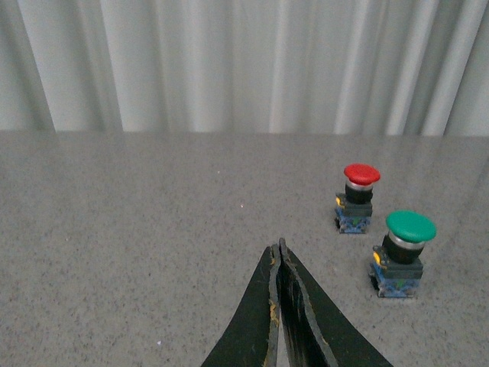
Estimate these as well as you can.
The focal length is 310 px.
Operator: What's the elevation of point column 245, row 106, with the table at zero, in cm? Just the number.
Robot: 5.5
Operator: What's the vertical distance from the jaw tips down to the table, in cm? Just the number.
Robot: 15.1
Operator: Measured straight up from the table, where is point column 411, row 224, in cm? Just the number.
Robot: 7.6
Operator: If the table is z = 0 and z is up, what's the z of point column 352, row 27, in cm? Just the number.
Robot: 20.6
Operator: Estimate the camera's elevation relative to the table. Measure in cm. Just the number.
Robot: 21.9
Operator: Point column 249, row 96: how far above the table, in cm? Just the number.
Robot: 7.6
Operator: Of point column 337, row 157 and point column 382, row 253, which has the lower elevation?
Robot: point column 337, row 157
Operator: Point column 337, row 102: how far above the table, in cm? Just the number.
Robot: 6.8
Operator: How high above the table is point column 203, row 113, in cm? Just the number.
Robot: 4.1
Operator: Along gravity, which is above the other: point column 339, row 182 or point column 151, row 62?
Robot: point column 151, row 62
